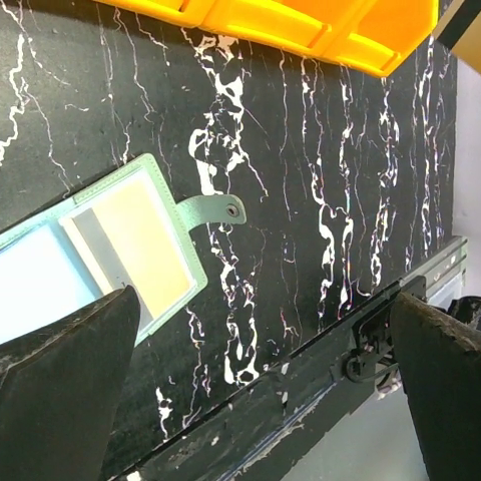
The card holder at (105, 241) lies roughly 13.5cm from the fingertips.
